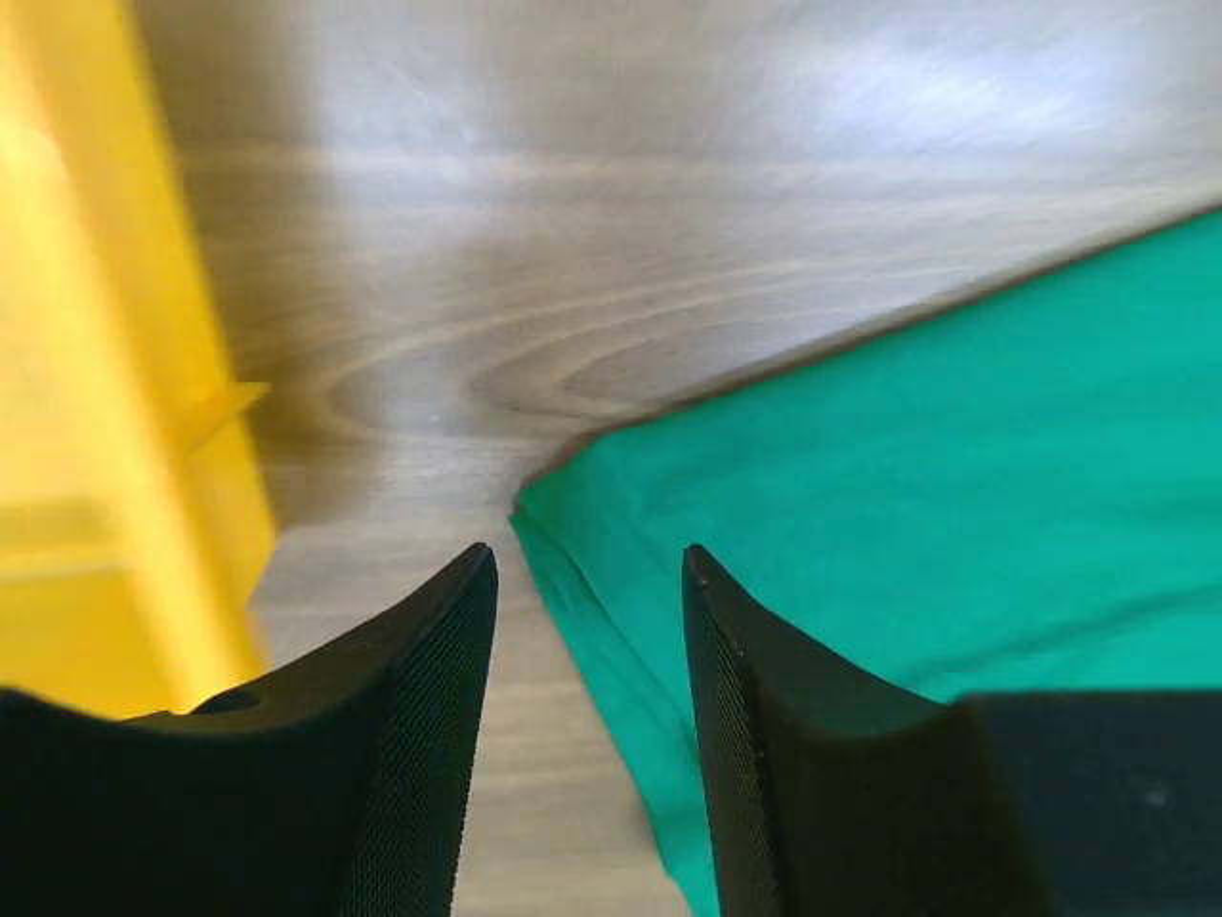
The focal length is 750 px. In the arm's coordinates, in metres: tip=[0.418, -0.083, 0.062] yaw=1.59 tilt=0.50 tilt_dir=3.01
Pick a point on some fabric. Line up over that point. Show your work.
Fabric: at (974, 497)
Where the gripper would land: (578, 462)
Gap right in the picture ≈ 0.105 m
Gap up in the picture ≈ -0.011 m
Picture right, in the arm's axes = (cos(yaw), sin(yaw)) = (cos(1.59), sin(1.59)) = (-0.019, 1.000)
Picture up, in the arm's axes = (-sin(yaw), cos(yaw)) = (-1.000, -0.019)
Move = gap right × picture right + gap up × picture up = 0.105 × (-0.019, 1.000) + (-0.011) × (-1.000, -0.019) = (0.009, 0.105) m
Target = tip + move = (0.418, -0.083) + (0.009, 0.105) = (0.427, 0.022) m
Length of the move = √(0.009² + 0.105²) = 0.105 m
Lined up to begin with (within 0.02 m)? 0.105 ≥ 0.02, so no
